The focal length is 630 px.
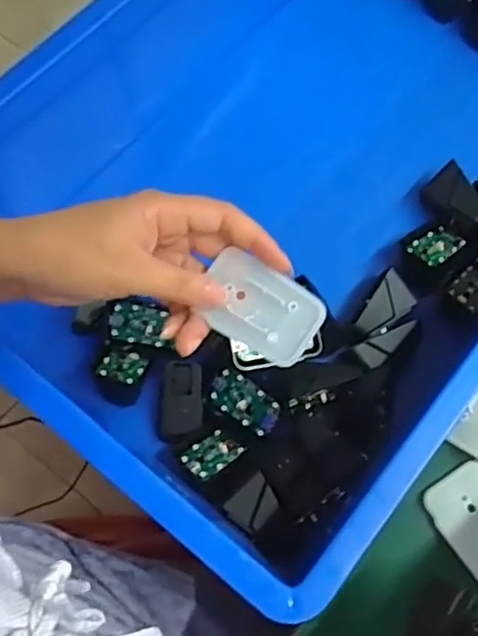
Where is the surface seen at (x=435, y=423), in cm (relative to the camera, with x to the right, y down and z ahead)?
(12.5, 6.6, 37.6)

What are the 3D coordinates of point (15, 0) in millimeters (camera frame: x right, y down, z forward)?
(-456, -668, 1405)

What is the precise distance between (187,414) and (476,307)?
10.00 inches

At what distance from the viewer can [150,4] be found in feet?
1.634

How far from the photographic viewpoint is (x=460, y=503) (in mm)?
358

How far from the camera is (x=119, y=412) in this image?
0.517m

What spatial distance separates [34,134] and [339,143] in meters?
0.301

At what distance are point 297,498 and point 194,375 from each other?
12.5 cm

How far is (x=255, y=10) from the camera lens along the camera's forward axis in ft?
1.992

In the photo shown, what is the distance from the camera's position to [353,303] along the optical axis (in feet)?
1.766

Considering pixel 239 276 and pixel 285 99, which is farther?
pixel 285 99

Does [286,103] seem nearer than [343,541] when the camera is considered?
No

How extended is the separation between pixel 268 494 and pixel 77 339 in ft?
0.678

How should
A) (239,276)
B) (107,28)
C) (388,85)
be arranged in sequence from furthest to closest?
(388,85)
(107,28)
(239,276)

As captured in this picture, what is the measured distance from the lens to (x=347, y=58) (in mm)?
653

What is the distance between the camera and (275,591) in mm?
347

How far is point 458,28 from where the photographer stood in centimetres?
61.7

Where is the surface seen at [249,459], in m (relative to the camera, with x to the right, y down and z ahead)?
(0.011, 0.109, 0.482)

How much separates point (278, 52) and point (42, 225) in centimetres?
41.3

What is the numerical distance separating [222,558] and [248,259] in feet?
0.561

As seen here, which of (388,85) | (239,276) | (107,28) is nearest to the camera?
(239,276)

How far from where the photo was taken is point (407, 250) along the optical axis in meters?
0.522
